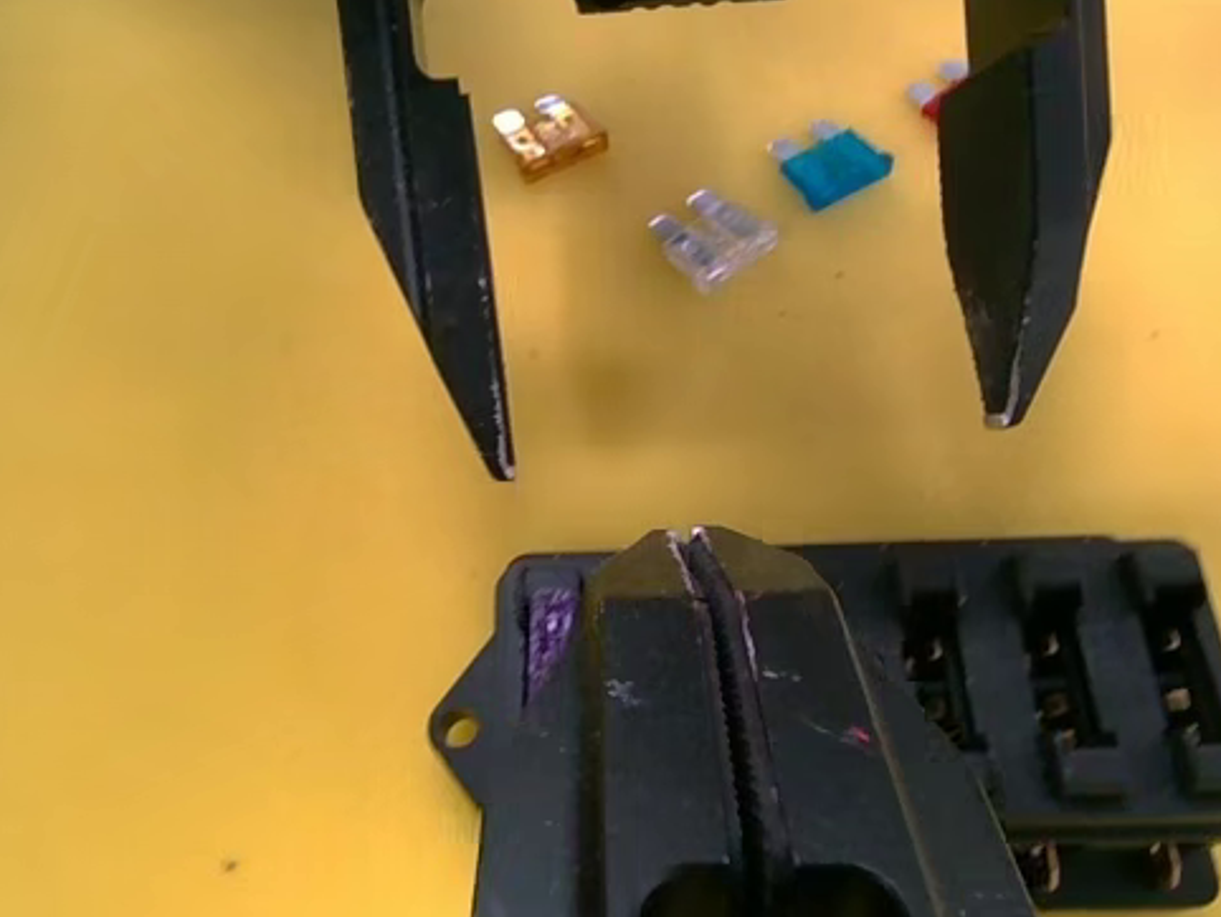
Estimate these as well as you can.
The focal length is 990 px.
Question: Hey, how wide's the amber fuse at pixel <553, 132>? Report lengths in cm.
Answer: ~1.7 centimetres.

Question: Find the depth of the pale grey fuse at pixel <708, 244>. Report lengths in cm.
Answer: ~18.3 centimetres.

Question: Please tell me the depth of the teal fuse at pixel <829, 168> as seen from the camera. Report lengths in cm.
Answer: ~18.8 centimetres.

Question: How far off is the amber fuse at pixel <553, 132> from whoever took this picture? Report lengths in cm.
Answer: ~19.1 centimetres.

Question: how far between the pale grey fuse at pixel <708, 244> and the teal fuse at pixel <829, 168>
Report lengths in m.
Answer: ~0.029 metres.

